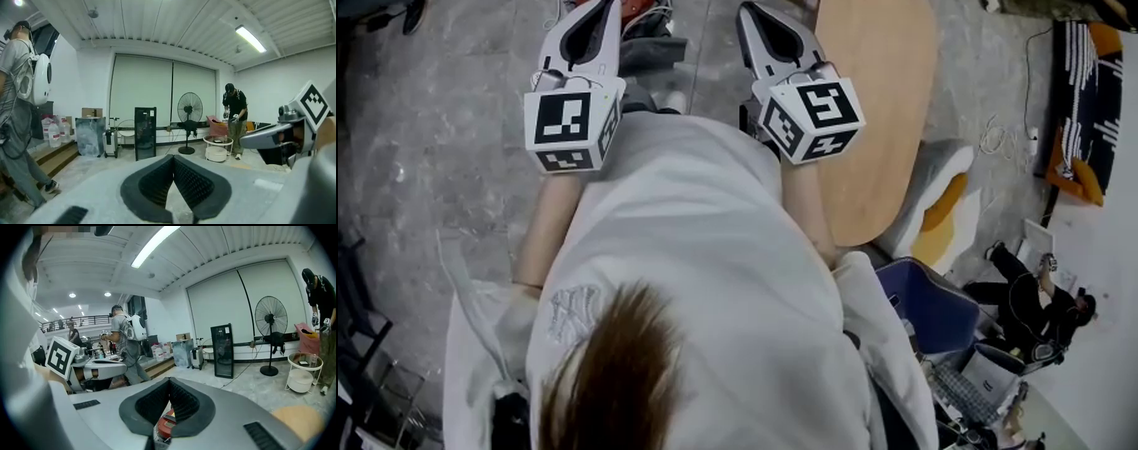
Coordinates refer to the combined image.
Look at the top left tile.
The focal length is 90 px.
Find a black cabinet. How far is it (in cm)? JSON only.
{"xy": [145, 132], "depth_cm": 160.7}
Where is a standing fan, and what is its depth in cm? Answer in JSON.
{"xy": [189, 110], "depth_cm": 223.9}
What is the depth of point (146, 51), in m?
2.370
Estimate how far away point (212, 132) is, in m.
2.645
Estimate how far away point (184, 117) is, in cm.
223.1
